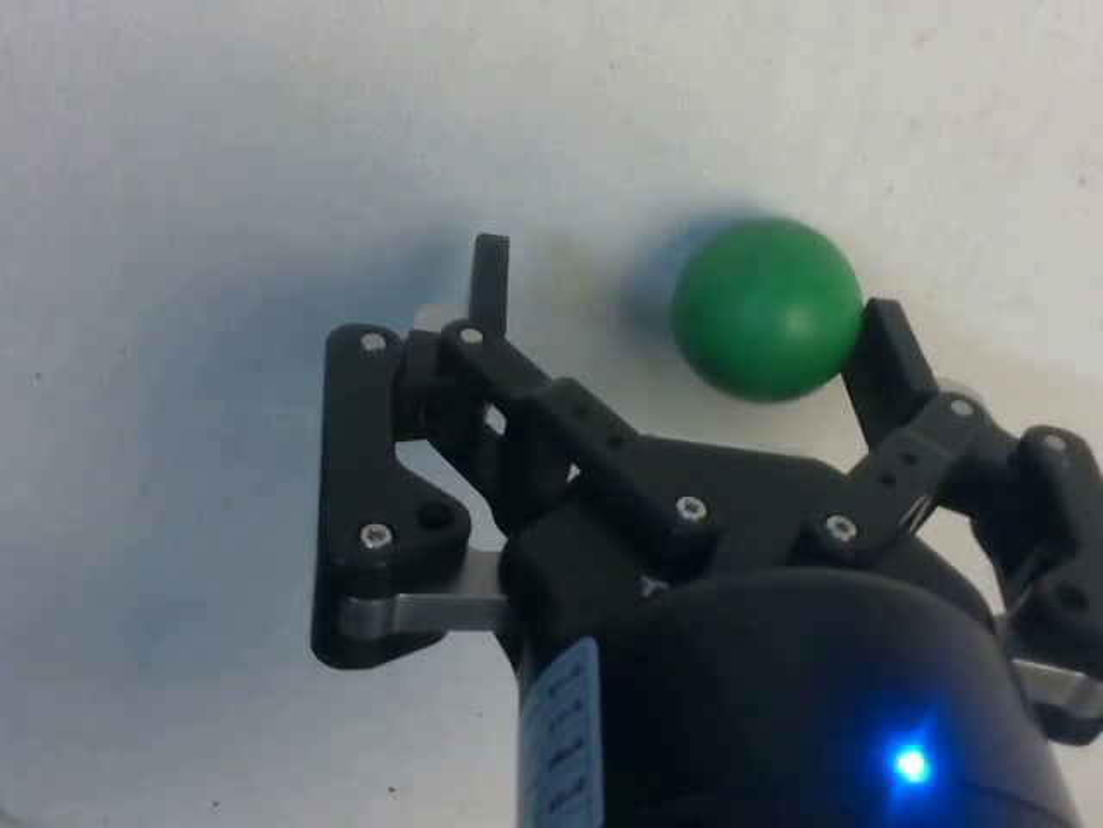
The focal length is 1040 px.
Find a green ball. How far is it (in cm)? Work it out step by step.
Location: (767, 297)
Edges: (703, 376), (833, 245)
Size in pixels = sqrt((833 - 703)^2 + (376 - 245)^2) = 185 px
Physical size: about 4.1 cm
Distance from the camera = focal length * physical size / size in pixels = 1040 * 4.1 / 185 = 23.0 cm
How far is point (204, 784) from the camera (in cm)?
40.4
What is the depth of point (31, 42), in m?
0.230
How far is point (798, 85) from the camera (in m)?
0.234
